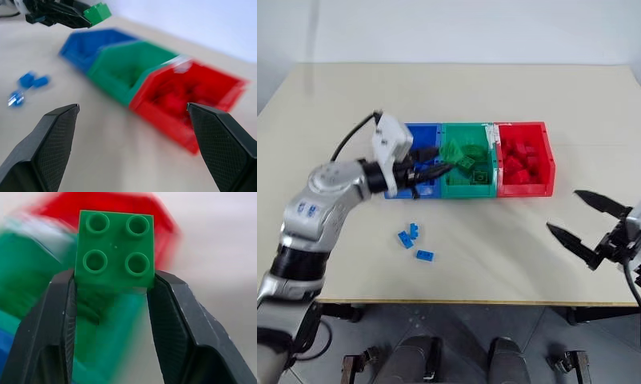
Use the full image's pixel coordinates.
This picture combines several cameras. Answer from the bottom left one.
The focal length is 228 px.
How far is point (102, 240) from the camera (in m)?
0.09
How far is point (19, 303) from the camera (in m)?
0.23
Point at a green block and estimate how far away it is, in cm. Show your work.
Location: (114, 253)
Opposite edges: (113, 291), (119, 212)
Apparent size = sqrt((119 - 113)^2 + (291 - 212)^2) = 79 px
Actual size: about 3.4 cm
Distance from the camera = focal length * actual size / apparent size = 228 * 3.4 / 79 = 9.8 cm
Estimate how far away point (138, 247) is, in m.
0.09
